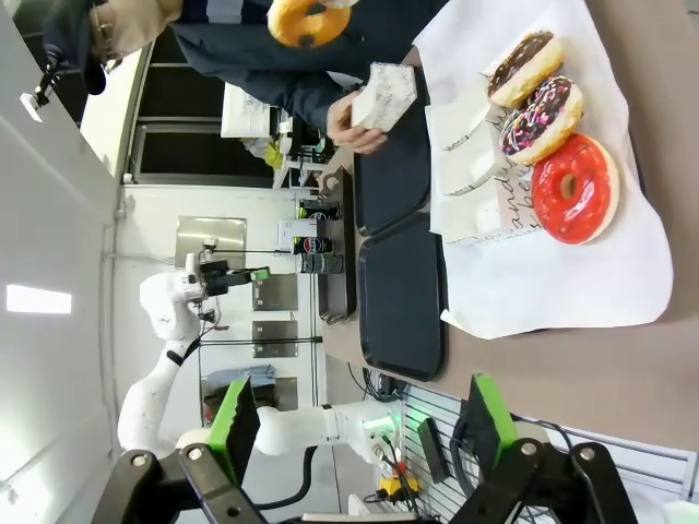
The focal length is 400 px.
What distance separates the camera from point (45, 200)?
1961 millimetres

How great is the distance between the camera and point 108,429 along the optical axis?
9.294 feet

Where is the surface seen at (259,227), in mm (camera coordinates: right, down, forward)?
(-859, -398, 3655)

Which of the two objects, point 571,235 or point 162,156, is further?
point 162,156

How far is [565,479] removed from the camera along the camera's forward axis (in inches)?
3.05

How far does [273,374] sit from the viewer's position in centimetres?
353.2

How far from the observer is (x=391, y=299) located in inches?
29.09

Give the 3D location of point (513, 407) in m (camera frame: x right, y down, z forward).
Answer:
(0.189, 0.159, 0.411)

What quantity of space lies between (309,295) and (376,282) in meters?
2.902

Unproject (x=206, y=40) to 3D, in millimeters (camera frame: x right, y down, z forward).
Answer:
(-283, -452, 653)

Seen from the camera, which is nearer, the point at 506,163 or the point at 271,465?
the point at 506,163

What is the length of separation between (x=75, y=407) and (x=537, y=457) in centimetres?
320.5

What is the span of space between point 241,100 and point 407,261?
2.151 meters

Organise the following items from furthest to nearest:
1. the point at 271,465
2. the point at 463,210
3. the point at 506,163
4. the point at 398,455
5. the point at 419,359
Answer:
the point at 271,465, the point at 398,455, the point at 419,359, the point at 463,210, the point at 506,163

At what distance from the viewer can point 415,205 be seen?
648 mm

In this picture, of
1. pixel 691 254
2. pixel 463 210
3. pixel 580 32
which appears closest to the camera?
pixel 691 254

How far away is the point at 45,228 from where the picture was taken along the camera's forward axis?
2.003 m

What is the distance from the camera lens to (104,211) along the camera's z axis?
291.7 cm

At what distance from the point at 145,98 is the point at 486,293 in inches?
163.81

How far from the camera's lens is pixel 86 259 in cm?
263.0

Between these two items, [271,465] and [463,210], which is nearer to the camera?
[463,210]

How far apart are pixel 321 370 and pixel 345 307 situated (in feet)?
9.245

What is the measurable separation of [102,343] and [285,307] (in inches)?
67.11
